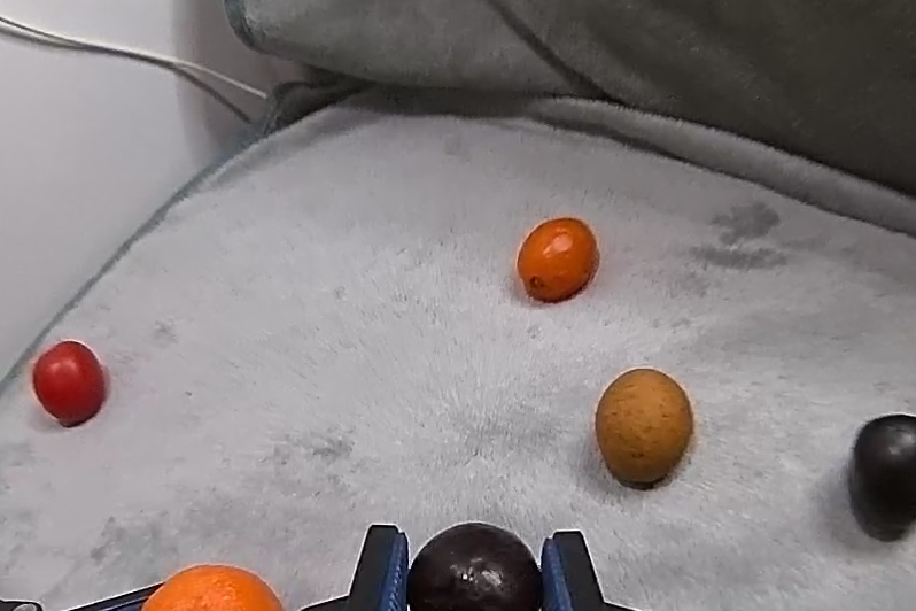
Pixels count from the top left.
Against the small dark purple fruit at (476, 592), is the brown round fruit at (643, 416) positioned right or left in this shot? Return JSON.
Answer:
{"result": "right"}
Would you say the brown round fruit at (643, 416) is narrower than 5 centimetres? Return JSON.
Answer:
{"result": true}
Given the small dark purple fruit at (476, 592), is the black fruit at (898, 447) left or right of it in the image? Return JSON.
Answer:
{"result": "right"}
with the black fruit at (898, 447) as reference, is the small dark purple fruit at (476, 592) up or down in the image
Return JSON.
Answer:
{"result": "down"}
Image question: is the small dark purple fruit at (476, 592) up or down from the brown round fruit at (643, 416)? Return JSON.
Answer:
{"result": "down"}
